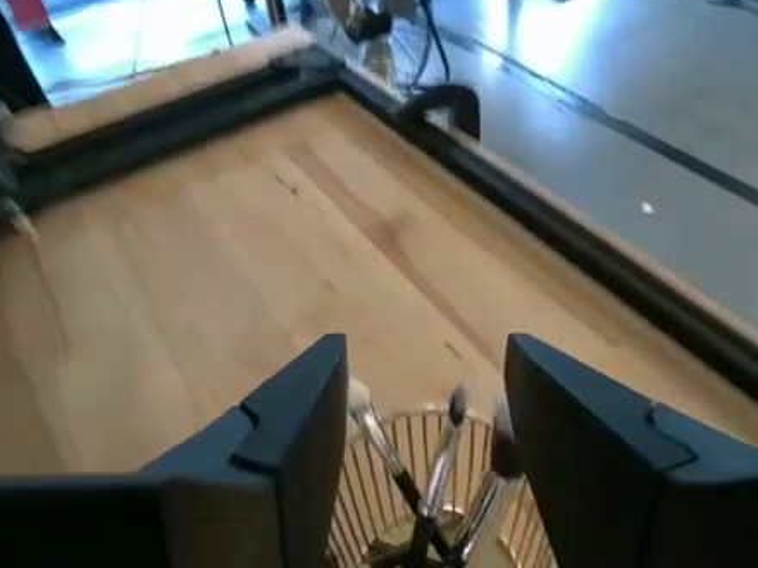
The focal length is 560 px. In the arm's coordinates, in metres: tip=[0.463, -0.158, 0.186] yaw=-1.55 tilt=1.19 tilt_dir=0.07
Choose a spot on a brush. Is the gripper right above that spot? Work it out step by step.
Brush: pixel (503, 474)
Where the gripper would land: (453, 548)
Gap right in the picture ≈ 0.018 m
Gap up in the picture ≈ 0.018 m
Picture right, in the arm's axes = (cos(yaw), sin(yaw)) = (cos(-1.55), sin(-1.55)) = (0.021, -1.000)
Picture up, in the arm's axes = (-sin(yaw), cos(yaw)) = (1.000, 0.021)
Move = gap right * picture right + gap up * picture up = 0.018 * (0.021, -1.000) + 0.018 * (1.000, 0.021) = (0.018, -0.018) m
Goal = tip + move = (0.463, -0.158) + (0.018, -0.018) = (0.481, -0.176) m
Distance to move = sqrt(0.018^2 + (-0.018)^2) = 0.025 m
Lined up (within 0.02 m)? 0.025 >= 0.02, so no
